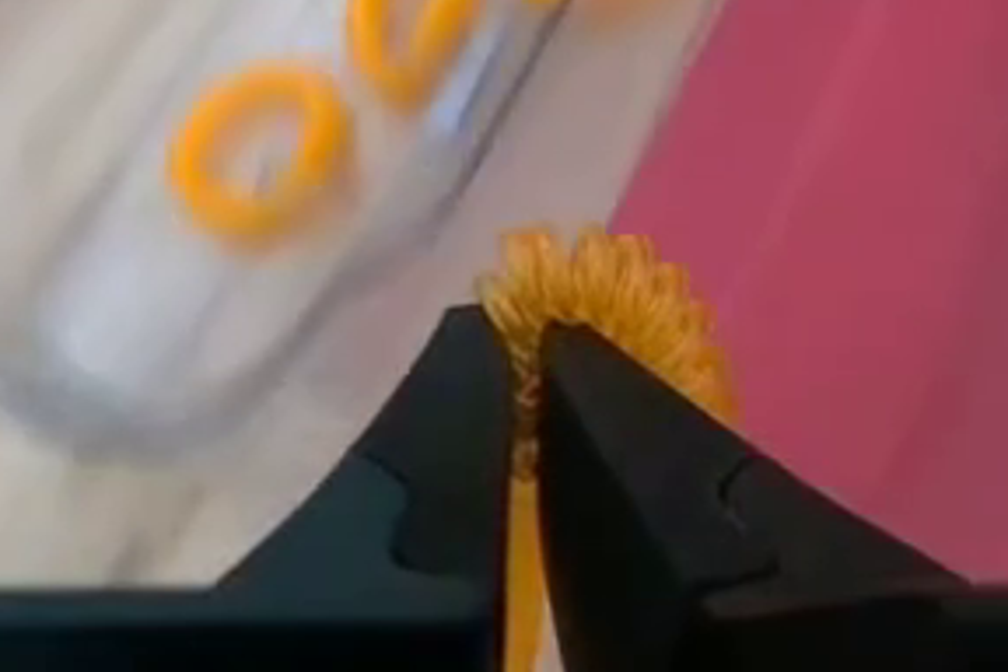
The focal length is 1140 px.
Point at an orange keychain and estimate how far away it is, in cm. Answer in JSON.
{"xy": [250, 215], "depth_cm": 31.4}
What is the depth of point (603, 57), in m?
0.312
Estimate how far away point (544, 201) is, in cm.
29.4
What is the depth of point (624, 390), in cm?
8.6
